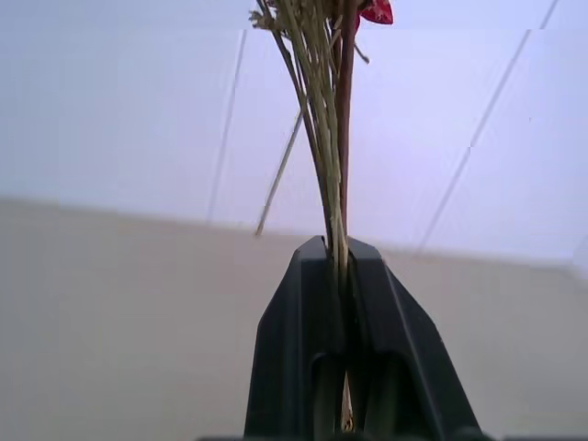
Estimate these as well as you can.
What distance is the point at x=313, y=49 from the camera at? (in inches) Round it.
About 3 inches.
What distance is the point at x=205, y=83 from the camera at? (in inches) Round it.
About 17 inches.
What distance is the point at x=354, y=297 from the camera at? (in inches) Round it.
About 3 inches.
What distance is the point at x=214, y=192 from the camera at? (in inches) Round it.
About 20 inches.
What distance is the point at x=544, y=51 from the camera at? (in inches) Round it.
About 20 inches.
What distance is the point at x=539, y=118 from the camera at? (in inches) Round it.
About 22 inches.
